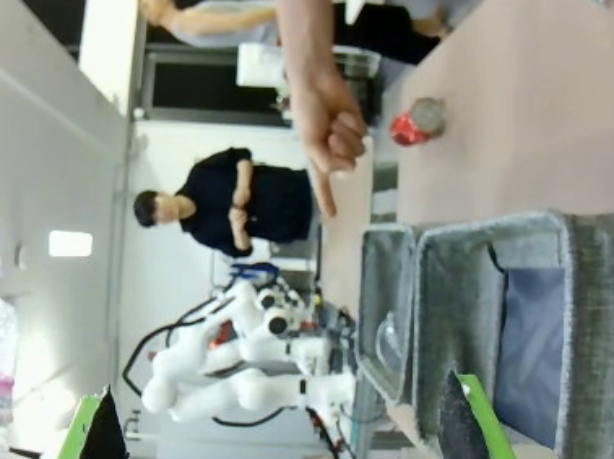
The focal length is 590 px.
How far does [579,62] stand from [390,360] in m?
0.610

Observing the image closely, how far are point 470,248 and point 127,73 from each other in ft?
18.585

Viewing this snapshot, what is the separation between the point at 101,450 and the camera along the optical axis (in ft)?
0.396

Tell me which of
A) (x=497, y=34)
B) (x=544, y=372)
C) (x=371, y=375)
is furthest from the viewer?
(x=371, y=375)

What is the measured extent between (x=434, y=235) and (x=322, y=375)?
1658 mm

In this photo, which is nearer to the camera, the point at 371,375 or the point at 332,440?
the point at 371,375

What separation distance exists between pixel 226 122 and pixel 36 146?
282.9cm

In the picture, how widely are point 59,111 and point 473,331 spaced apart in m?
4.138

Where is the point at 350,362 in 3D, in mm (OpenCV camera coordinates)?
(155, 465, 2052)

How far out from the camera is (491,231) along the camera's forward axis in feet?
1.651

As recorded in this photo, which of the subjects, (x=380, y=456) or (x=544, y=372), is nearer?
(x=544, y=372)

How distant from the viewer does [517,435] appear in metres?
0.515

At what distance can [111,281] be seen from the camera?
585.1 centimetres

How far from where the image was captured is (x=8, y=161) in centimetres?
325.8

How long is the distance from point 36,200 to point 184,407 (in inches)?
97.15

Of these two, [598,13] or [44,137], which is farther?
[44,137]

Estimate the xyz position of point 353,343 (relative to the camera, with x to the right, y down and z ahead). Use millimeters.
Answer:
(163, 391, 2030)

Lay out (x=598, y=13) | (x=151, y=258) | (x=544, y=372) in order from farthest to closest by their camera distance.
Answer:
(x=151, y=258)
(x=544, y=372)
(x=598, y=13)

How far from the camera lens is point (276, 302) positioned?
6.657ft

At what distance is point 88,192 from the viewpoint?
4970mm

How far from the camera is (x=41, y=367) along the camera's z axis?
3.842m

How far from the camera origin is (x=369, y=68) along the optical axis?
4.995 meters

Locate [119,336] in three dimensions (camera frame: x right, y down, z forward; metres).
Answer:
(-1.997, 1.151, 6.087)
